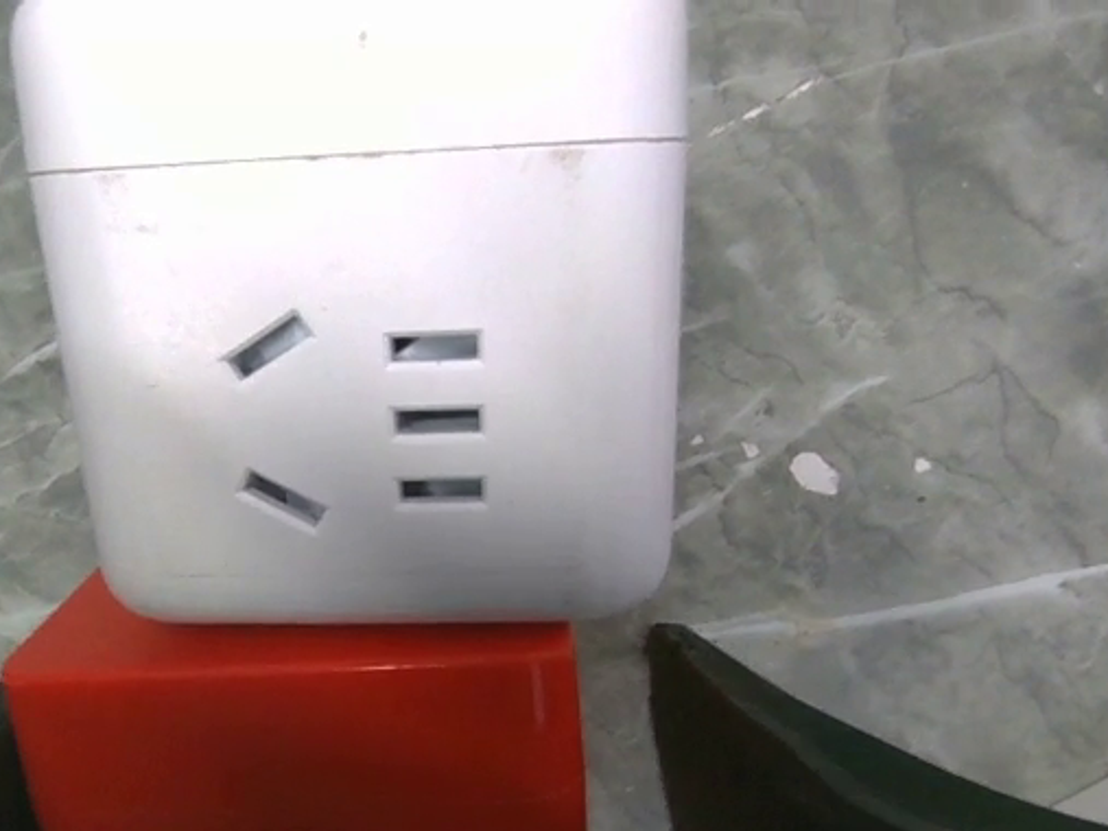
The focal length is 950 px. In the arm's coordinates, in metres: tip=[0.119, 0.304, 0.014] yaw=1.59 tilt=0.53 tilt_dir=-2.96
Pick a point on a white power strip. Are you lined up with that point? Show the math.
White power strip: at (359, 184)
Where the gripper would land: (400, 639)
Error right in the picture ~ 0.004 m
Error up in the picture ~ 0.068 m
Picture right, in the arm's axes = (cos(yaw), sin(yaw)) = (cos(1.59), sin(1.59)) = (-0.019, 1.000)
Picture up, in the arm's axes = (-sin(yaw), cos(yaw)) = (-1.000, -0.019)
Move = error right * picture right + error up * picture up = 0.004 * (-0.019, 1.000) + 0.068 * (-1.000, -0.019) = (-0.068, 0.003) m
New position = tip + move = (0.119, 0.304) + (-0.068, 0.003) = (0.051, 0.307) m
Length of the move = sqrt((-0.068)**2 + 0.003**2) = 0.068 m
Lined up (within 0.02 m)? 0.068 >= 0.02, so no
